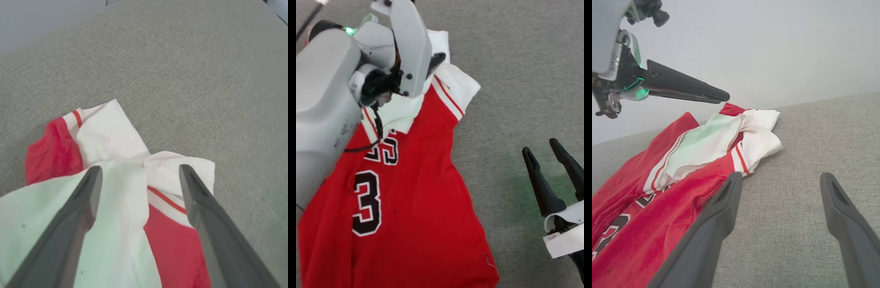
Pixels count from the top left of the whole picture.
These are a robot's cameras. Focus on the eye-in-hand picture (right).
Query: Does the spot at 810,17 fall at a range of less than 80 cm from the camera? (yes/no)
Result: Yes
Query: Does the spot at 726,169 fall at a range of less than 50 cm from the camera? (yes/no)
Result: Yes
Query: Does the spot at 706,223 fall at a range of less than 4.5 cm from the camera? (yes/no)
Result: No
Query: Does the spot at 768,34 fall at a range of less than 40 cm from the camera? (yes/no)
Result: No
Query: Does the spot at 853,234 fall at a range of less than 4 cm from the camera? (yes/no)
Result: No
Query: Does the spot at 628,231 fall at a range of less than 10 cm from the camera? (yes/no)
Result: No
